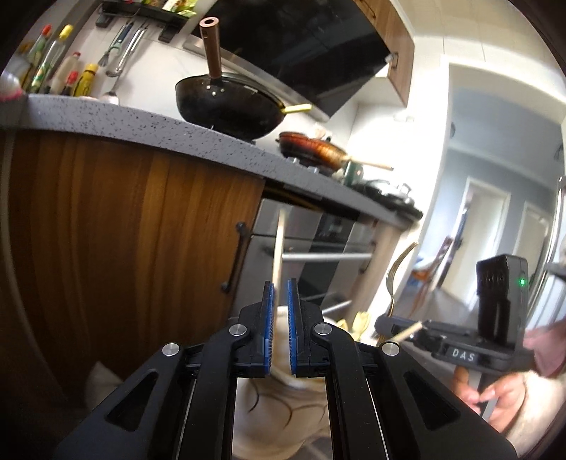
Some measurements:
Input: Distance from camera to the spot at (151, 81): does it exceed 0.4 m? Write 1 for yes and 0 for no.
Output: 1
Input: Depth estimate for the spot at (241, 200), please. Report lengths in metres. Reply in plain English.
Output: 0.385 m.
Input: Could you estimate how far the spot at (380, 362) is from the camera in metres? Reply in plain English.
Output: Around 0.061 m.
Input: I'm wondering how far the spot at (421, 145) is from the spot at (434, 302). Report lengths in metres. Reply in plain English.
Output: ~2.475 m
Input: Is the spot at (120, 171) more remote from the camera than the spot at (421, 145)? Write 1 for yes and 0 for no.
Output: 0
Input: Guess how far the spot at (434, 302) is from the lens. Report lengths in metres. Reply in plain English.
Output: 2.461 m, roughly.
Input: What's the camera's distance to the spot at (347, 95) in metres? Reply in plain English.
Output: I'd estimate 1.000 m.
